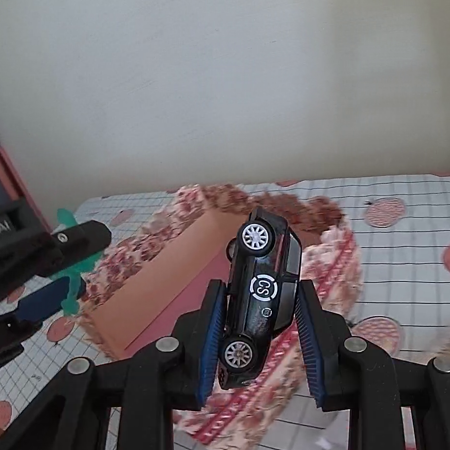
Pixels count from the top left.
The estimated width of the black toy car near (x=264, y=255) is 2.5 cm.
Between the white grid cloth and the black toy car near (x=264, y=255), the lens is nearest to the black toy car.
